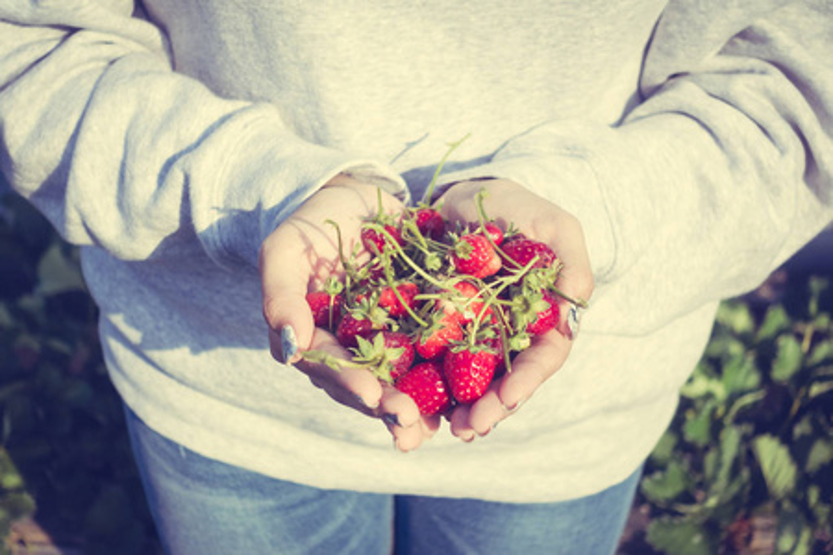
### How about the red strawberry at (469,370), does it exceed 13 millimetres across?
yes

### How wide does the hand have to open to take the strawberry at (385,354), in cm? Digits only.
2.3

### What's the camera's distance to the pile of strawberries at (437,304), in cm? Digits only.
58.7

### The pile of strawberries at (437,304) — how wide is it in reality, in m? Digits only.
0.122

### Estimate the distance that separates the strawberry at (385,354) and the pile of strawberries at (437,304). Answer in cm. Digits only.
4.9

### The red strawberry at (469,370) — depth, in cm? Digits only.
55.2

